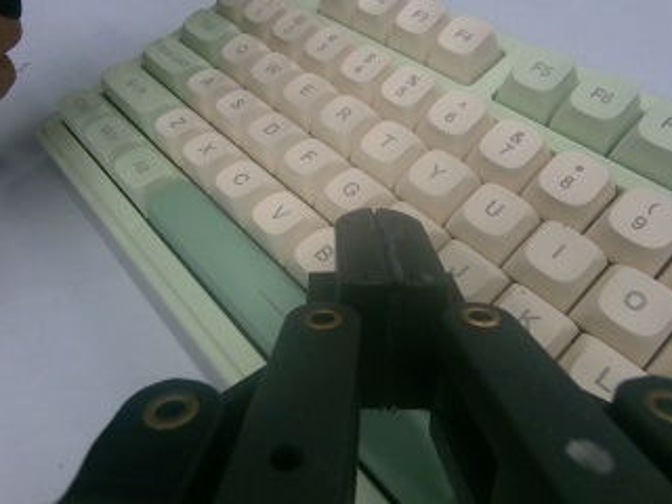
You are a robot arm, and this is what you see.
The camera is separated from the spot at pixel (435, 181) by 12.3 centimeters.
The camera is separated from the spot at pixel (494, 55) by 14.6 centimeters.
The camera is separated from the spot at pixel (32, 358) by 14.6 centimeters.
